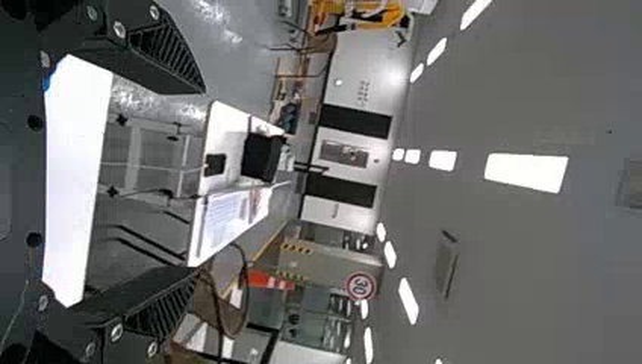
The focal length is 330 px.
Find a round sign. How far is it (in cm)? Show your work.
Pixel: (362, 282)
Endpoints: (345, 285), (376, 285)
Span in pixels = 376 - 345 = 31 px
True span ~ 48.3 cm
Depth = focal length * true span / span in pixels = 330 * 48.3 / 31 = 514.2 cm
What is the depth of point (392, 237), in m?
7.37
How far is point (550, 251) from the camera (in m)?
2.32
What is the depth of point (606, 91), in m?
2.10
